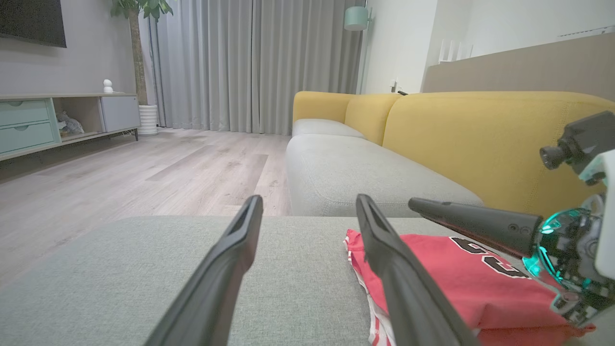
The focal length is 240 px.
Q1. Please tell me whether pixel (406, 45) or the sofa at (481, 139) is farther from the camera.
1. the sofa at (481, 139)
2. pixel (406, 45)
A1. 2. pixel (406, 45)

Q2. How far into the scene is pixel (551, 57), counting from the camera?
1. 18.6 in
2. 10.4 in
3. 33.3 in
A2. 3. 33.3 in

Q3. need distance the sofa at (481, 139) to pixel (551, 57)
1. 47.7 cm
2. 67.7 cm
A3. 1. 47.7 cm

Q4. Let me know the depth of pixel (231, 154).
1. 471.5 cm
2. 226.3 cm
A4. 2. 226.3 cm

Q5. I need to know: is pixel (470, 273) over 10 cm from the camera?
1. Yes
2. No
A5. 1. Yes

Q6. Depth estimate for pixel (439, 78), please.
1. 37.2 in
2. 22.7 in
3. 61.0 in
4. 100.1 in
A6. 3. 61.0 in

